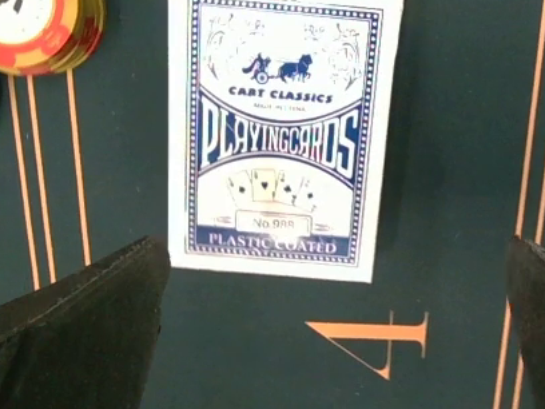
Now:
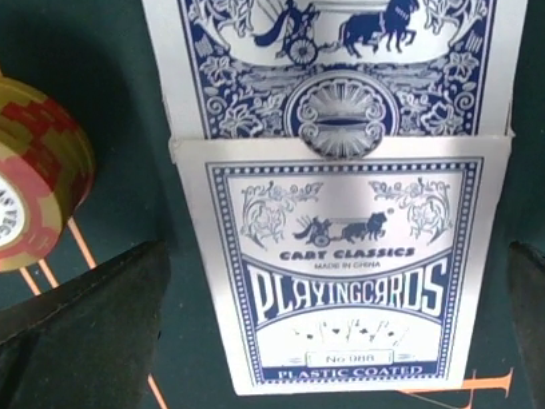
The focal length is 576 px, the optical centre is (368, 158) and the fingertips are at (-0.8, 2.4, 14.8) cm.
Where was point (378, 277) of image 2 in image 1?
[303, 124]
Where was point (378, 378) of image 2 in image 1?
[297, 257]
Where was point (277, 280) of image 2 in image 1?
[223, 116]
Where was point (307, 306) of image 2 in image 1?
[244, 151]
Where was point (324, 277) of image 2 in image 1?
[260, 118]
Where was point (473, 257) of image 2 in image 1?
[378, 112]
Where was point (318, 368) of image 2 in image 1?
[245, 233]
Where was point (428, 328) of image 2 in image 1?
[341, 192]
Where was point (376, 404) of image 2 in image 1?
[294, 339]
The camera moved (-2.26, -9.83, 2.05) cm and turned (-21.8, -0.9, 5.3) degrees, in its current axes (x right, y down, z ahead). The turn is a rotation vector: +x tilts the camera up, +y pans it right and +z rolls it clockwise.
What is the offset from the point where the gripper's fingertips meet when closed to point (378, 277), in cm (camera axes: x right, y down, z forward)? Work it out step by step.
In image 1: (303, 124)
Lens distortion: small
With the camera's turn undone = (303, 124) rotated by (21.8, 0.9, -5.3) degrees = (292, -105)
Shift in y = -105 - 277 = -382 px
Pixels from centre = -105 - 158 = -263 px
Depth = (focal length * move down - pixels from centre * move ahead) / shift = (576 * (-9.83) - (-263) * 2.05) / (-382) = (-5662.08 - (-539.15)) / (-382) = -5122.93 / (-382) = 13.4 cm
Right of the camera = (x - centre x) * depth / focal length = (378 - 368) * 13.4 / 576 = 0.2 cm
Down from the camera = (y - centre y) * depth / focal length = (277 - 158) * 13.4 / 576 = 2.8 cm
From the fingertips = (right, down, depth) - fingertips = (0.2, 2.8, 13.4) - (-0.8, 2.4, 14.8) = (1.0, 0.4, -1.4) cm
Would the fingertips close on that exact spot? yes
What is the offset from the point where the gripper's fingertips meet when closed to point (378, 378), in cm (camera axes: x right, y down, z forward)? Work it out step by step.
In image 1: (297, 257)
Lens distortion: small
With the camera's turn undone = (297, 257) rotated by (21.8, 0.9, -5.3) degrees = (305, 41)
Shift in y = 41 - 378 = -337 px
Pixels from centre = 41 - 158 = -117 px
Depth = (focal length * move down - pixels from centre * move ahead) / shift = (576 * (-9.83) - (-117) * 2.05) / (-337) = (-5662.08 - (-239.85)) / (-337) = -5422.23 / (-337) = 16.1 cm
Right of the camera = (x - centre x) * depth / focal length = (378 - 368) * 16.1 / 576 = 0.3 cm
Down from the camera = (y - centre y) * depth / focal length = (378 - 158) * 16.1 / 576 = 6.1 cm
From the fingertips = (right, down, depth) - fingertips = (0.3, 6.1, 16.1) - (-0.8, 2.4, 14.8) = (1.1, 3.7, 1.3) cm
Would the fingertips close on that exact spot? no
